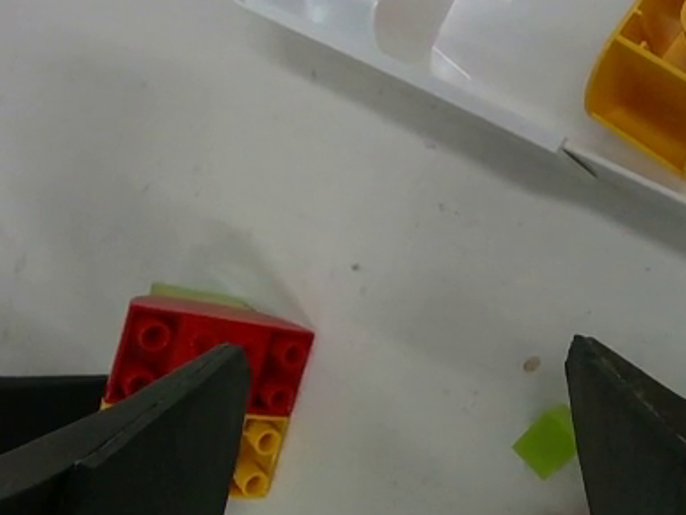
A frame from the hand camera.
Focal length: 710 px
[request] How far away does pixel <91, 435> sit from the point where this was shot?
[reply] 9.9 cm
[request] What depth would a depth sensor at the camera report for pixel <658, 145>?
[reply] 16.7 cm
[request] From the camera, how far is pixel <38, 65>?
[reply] 35.3 cm
